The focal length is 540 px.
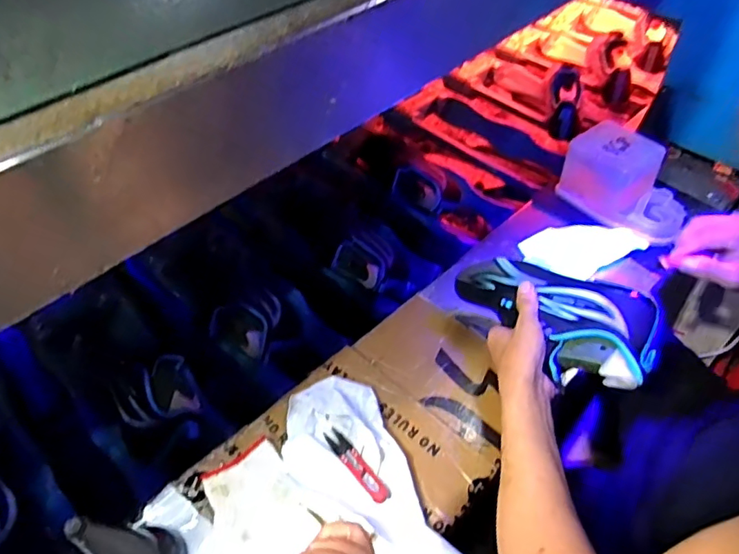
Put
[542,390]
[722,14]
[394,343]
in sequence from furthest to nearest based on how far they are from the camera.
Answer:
[722,14], [394,343], [542,390]

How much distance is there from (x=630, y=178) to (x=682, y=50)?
0.866ft

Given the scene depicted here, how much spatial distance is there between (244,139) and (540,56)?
1179mm

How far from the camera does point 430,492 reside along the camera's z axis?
57.5 cm

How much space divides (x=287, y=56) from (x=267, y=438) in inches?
16.48

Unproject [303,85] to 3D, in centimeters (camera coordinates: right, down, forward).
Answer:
(-4.8, -14.6, 41.6)

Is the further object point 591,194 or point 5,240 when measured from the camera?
point 591,194

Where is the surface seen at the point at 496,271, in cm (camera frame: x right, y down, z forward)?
(15.2, -0.6, 62.6)

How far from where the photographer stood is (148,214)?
0.379 metres

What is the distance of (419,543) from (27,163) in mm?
459

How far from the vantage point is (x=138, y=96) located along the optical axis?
0.344 meters

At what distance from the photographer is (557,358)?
1.842 ft

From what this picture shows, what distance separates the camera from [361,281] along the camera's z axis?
81.2 cm

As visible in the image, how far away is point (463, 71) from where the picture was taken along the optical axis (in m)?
1.227

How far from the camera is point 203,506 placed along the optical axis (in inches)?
23.18

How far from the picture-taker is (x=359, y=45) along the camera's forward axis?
1.414ft

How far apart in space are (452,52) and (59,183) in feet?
1.187

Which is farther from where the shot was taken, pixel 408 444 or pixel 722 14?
pixel 722 14

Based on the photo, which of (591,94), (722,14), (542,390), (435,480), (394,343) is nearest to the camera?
(542,390)

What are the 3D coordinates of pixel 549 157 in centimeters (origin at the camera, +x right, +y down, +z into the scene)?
(36.3, -23.8, 105.5)

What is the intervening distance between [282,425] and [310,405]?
42 mm

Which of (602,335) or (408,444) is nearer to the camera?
(602,335)

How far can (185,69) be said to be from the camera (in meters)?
0.357
